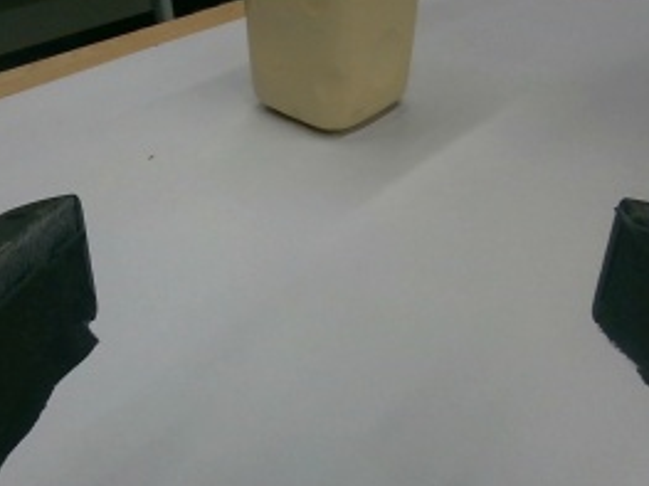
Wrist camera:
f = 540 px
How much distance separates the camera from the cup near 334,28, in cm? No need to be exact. roughly 28 cm
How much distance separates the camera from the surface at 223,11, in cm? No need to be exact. roughly 56 cm
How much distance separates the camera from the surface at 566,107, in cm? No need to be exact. roughly 36 cm
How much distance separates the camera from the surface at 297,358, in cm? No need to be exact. roughly 20 cm
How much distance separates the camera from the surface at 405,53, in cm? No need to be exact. roughly 33 cm
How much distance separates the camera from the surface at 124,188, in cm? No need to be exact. roughly 29 cm
